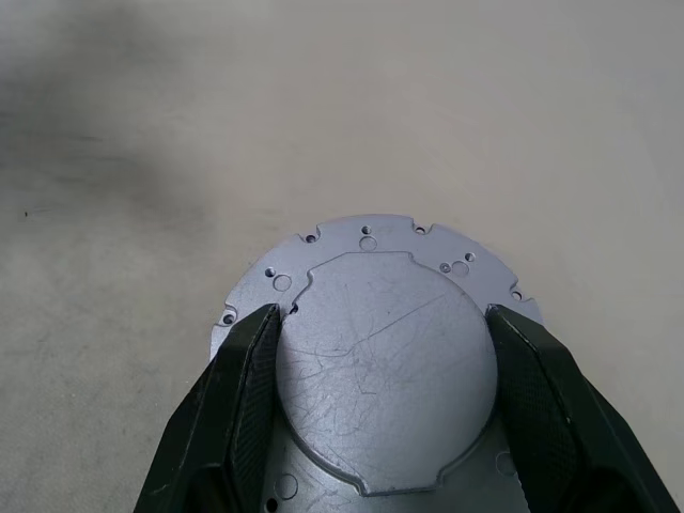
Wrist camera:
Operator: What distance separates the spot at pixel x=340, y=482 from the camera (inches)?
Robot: approx. 3.2in
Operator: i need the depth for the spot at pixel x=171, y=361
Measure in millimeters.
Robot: approx. 127mm
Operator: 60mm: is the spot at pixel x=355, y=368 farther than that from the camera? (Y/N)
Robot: Y
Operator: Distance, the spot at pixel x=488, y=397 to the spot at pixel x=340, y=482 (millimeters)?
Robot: approx. 36mm
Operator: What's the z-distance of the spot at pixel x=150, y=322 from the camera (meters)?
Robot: approx. 0.132m
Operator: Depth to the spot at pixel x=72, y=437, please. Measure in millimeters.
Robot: approx. 114mm
